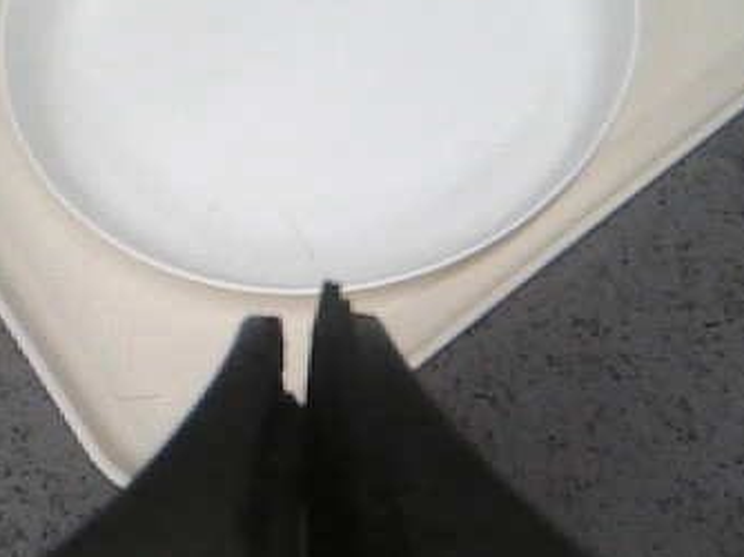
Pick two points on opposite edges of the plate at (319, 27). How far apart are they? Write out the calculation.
Real size ~ 18.3 cm
Edges: (3, 32), (638, 32)
Apparent size = 638 - 3 = 635 px
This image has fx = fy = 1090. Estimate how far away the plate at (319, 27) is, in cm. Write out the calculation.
Distance from the camera = focal length * real size / apparent size = 1090 * 18.3 / 635 = 31.4 cm
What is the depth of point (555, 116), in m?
0.307
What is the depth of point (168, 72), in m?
0.329
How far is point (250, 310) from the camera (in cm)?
29.0
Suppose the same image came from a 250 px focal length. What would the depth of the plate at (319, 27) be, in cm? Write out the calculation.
Distance from the camera = focal length * real size / apparent size = 250 * 18.3 / 635 = 7.2 cm
